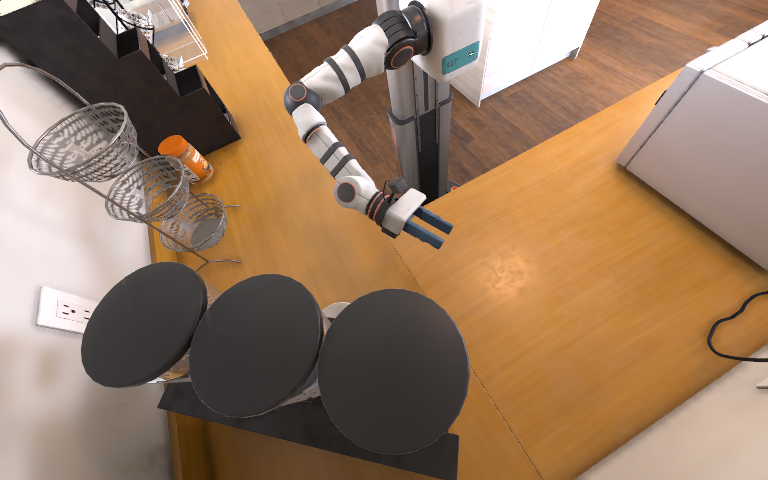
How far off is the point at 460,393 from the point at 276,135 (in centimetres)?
110.6

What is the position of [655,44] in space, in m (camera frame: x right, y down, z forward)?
(2.171, -1.563, 2.366)

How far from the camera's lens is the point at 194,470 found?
59.4cm

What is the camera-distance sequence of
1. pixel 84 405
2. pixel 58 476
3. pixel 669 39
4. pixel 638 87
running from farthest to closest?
pixel 669 39, pixel 638 87, pixel 84 405, pixel 58 476

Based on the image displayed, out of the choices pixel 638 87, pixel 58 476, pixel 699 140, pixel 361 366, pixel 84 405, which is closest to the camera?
pixel 361 366

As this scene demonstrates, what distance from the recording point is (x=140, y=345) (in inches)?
15.12

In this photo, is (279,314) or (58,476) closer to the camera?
(279,314)

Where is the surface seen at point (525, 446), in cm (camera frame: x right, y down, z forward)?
(27.4, 40.0, 57.3)

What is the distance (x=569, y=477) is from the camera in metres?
0.542

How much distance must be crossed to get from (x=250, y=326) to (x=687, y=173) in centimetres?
96.6

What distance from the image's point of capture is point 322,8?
11.059 feet

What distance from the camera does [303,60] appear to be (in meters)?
3.026

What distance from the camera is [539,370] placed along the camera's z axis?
0.630m

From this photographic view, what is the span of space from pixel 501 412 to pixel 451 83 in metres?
2.536

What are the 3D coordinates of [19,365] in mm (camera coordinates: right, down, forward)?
(-532, 183, 432)

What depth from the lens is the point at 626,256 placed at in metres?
0.717

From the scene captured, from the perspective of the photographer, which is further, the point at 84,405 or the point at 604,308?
the point at 604,308

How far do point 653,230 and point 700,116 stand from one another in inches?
10.37

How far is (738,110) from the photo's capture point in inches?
22.12

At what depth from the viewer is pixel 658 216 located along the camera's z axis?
2.470 feet

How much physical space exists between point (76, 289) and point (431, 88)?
110.0 centimetres

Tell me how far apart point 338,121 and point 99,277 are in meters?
2.156

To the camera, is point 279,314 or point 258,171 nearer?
point 279,314
